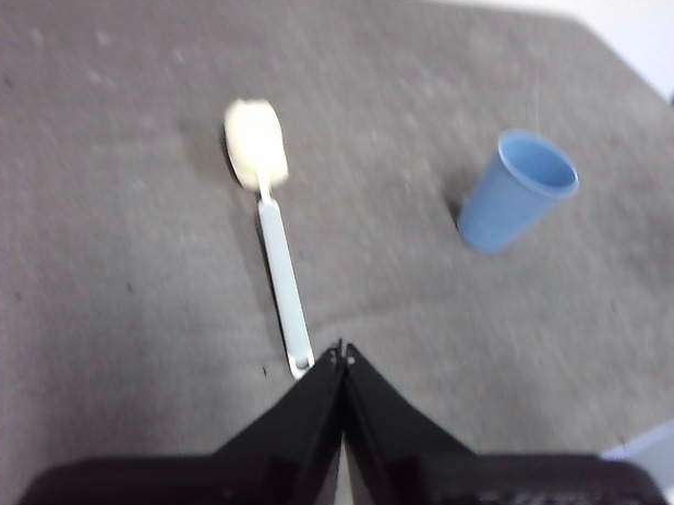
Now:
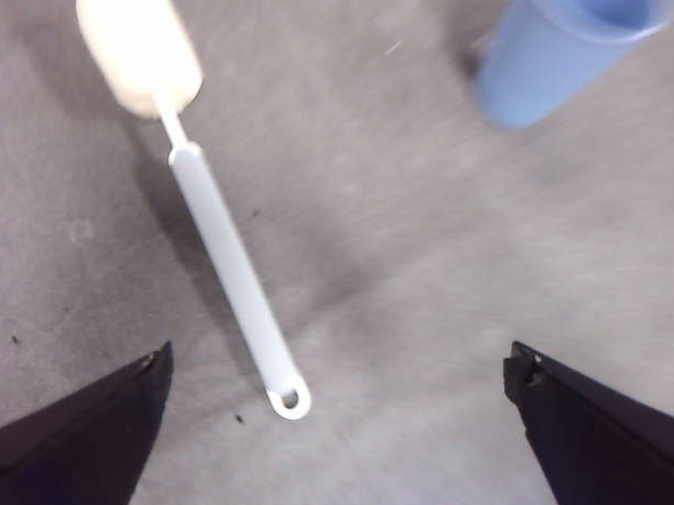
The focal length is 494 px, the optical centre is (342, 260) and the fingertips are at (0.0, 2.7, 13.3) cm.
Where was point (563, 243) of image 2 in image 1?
[504, 324]
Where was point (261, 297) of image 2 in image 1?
[297, 299]
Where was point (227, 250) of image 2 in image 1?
[282, 266]
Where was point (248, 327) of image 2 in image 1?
[285, 314]
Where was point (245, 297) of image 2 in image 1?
[288, 296]
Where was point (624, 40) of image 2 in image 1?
[555, 196]
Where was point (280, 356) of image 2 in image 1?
[303, 336]
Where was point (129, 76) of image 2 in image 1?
[246, 158]
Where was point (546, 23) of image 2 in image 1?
[507, 174]
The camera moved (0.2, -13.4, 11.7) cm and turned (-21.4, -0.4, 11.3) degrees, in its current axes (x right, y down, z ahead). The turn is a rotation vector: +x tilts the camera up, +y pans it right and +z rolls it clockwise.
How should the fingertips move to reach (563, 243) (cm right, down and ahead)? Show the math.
Same point in image 1: (504, 324)
Lens distortion: small
Without the rotation = (504, 324) rotated by (21.4, 0.4, -11.3) degrees = (504, 103)
Shift in y = 103 − 243 = -140 px
Pixels from centre = 103 − 260 = -157 px
Depth = (focal length × move down − pixels from centre × move ahead) / shift = (494 × (-13.4) − (-157) × 11.7) / (-140) = (-6619.6 − (-1836.9)) / (-140) = -4782.7 / (-140) = 34.2 cm
Right of the camera ≈ 15.1 cm
Down from the camera ≈ -1.1 cm
Offset = (right, down, depth) − fingertips = (15.1, -1.1, 34.2) − (0.0, 2.7, 13.3) = (15.1, -3.8, 20.9) cm
Would the fingertips close on that exact spot? no
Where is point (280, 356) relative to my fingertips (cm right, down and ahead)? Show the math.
Same point in image 1: (303, 336)
Lens distortion: small
Without the rotation = (303, 336) rotated by (21.4, 0.4, -11.3) degrees = (303, 156)
Shift in y = 156 − 356 = -200 px
Pixels from centre = 156 − 260 = -104 px
Depth = (focal length × move down − pixels from centre × move ahead) / shift = (494 × (-13.4) − (-104) × 11.7) / (-200) = (-6619.6 − (-1216.8)) / (-200) = -5402.8 / (-200) = 27.0 cm
Right of the camera = (x − centre x) × depth / focal length = (280 − 342) × 27.0 / 494 = -3.4 cm
Down from the camera = (y − centre y) × depth / focal length = (356 − 260) × 27.0 / 494 = 5.2 cm
Offset = (right, down, depth) − fingertips = (-3.4, 5.2, 27.0) − (0.0, 2.7, 13.3) = (-3.4, 2.5, 13.7) cm
Would the fingertips close on that exact spot? no
